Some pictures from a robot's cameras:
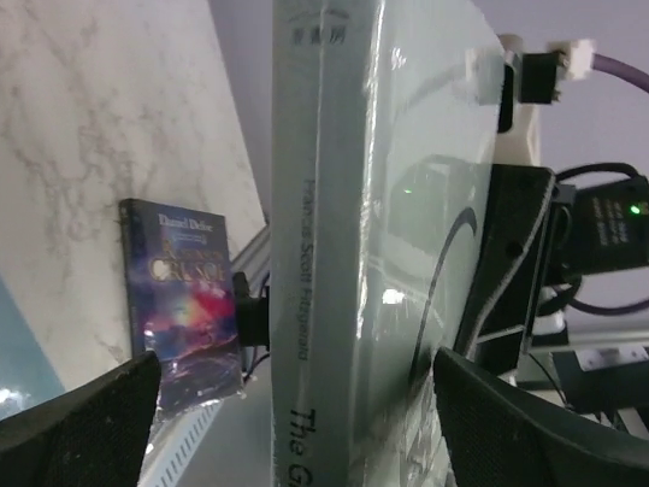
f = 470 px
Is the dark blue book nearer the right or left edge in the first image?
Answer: Left.
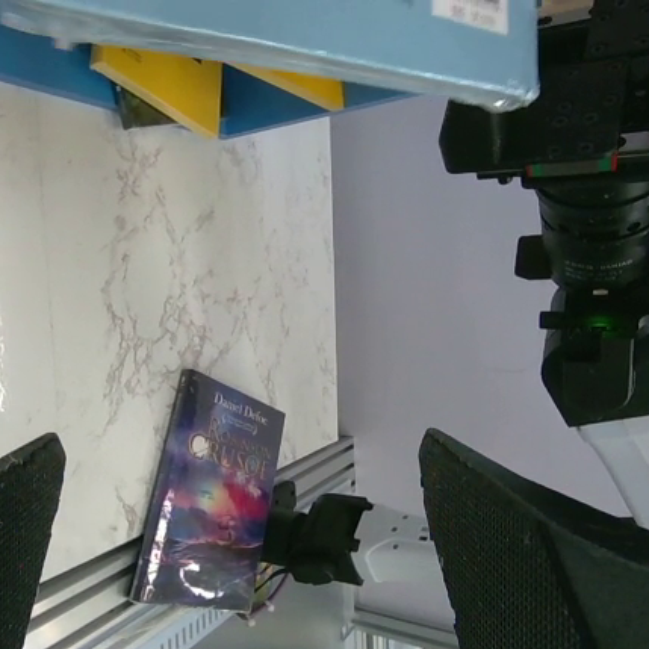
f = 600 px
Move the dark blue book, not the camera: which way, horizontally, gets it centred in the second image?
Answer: Right.
